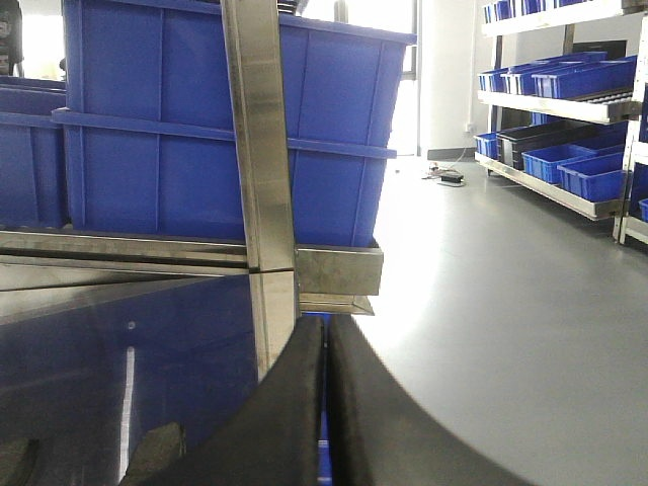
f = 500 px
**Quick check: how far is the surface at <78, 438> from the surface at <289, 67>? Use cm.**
49.8

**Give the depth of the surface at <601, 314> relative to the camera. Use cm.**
226.0

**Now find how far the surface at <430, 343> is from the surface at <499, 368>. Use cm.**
26.6

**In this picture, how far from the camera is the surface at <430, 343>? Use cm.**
199.8

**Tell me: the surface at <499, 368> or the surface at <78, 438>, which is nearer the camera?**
surface at <78, 438>

